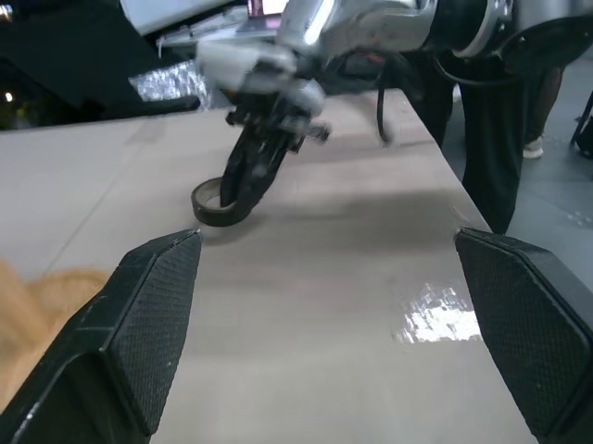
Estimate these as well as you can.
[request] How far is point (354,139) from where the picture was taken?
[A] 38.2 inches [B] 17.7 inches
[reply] B
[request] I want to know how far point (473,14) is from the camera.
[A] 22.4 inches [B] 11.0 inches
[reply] B
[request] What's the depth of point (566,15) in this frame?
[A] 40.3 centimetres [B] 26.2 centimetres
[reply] B
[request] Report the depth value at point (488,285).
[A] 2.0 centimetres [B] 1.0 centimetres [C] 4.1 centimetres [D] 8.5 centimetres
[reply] D
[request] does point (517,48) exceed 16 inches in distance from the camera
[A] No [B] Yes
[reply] A
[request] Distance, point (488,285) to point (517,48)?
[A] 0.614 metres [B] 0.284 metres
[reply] B
